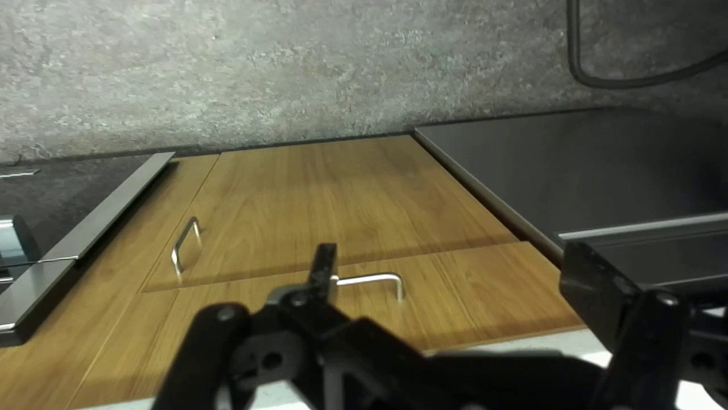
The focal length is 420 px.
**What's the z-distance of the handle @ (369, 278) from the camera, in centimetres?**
The handle @ (369, 278) sits about 40.5 cm away.

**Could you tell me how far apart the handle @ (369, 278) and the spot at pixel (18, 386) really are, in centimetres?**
About 30.5 cm, straight-line.

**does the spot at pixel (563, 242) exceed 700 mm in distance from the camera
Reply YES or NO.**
NO.

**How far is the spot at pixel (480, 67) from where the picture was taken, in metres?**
Somewhere near 1.094 m.

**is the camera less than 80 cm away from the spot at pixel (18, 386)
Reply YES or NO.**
YES.

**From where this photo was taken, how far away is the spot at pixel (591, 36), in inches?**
That's 43.2 in.

